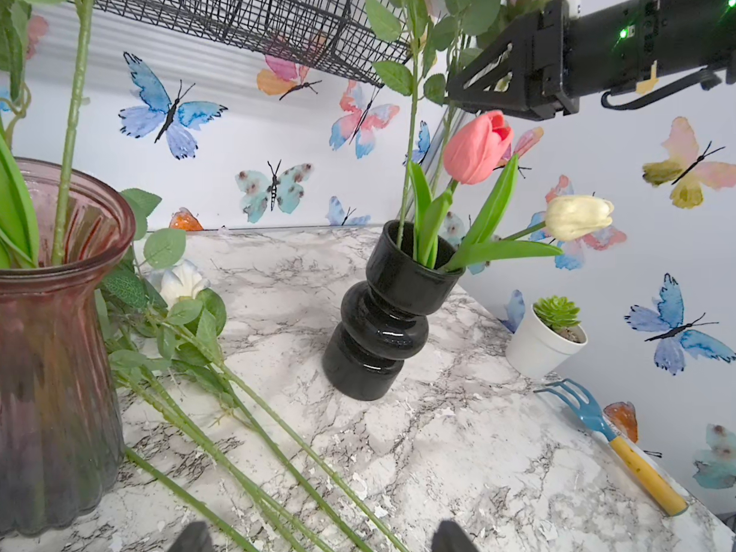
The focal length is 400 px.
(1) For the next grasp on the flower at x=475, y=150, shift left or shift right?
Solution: Right
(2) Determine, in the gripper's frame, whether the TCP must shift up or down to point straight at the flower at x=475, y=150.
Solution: Up
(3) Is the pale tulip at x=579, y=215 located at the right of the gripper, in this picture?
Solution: Yes
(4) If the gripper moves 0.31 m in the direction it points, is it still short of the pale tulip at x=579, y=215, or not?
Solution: No
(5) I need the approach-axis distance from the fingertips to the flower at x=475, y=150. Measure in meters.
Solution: 0.213 m
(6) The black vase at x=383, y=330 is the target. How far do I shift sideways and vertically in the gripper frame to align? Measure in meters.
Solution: 0.073 m to the right; 0.123 m down
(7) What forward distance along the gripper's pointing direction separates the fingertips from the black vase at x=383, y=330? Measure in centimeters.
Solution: 30.7 cm
